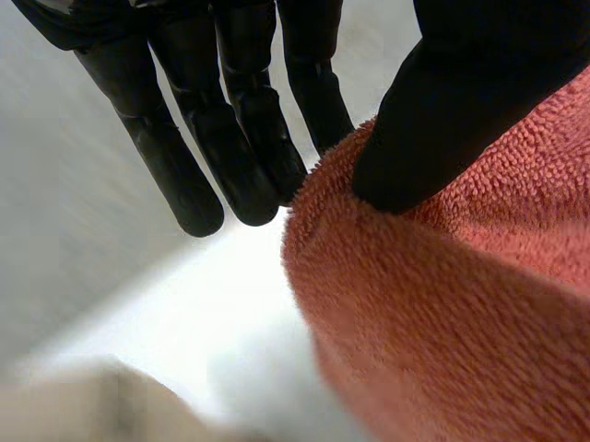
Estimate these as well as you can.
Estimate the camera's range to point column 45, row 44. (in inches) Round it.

Maybe 18 in.

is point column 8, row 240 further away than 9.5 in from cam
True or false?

true

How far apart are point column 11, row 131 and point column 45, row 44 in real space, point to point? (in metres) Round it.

Roughly 0.12 m.

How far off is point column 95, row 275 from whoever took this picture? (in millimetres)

Estimated at 519 mm.

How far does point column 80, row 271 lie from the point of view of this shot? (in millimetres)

509 mm or so.

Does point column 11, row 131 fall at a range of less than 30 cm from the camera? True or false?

false

